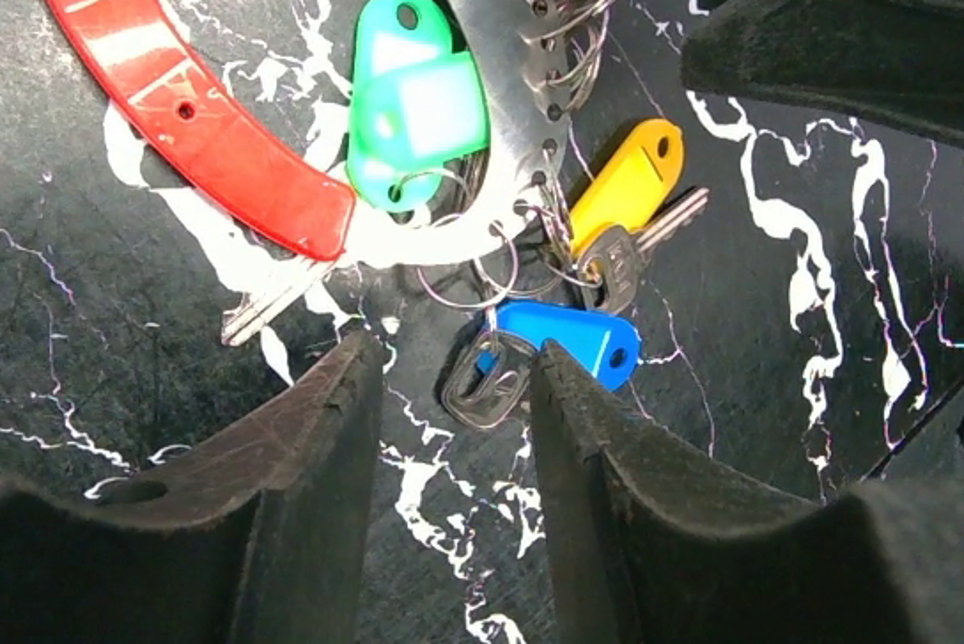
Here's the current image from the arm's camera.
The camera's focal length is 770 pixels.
[request] I want to know how far the green-tagged key near <403, 36> is from the camera.
A. 346 millimetres
B. 715 millimetres
C. 81 millimetres
D. 167 millimetres
[reply] D
[request] I'm aiming for the small blue-tagged key near <596, 334>: left or right from here?
A. right
B. left
[reply] A
[request] Find the left/right offset of the green-tagged key near <403, 36> relative to the tips of the gripper.
[reply] 11 millimetres to the left
[request] how far is the small blue-tagged key near <596, 334> in front of gripper along the direction its pointing
[reply] 30 millimetres
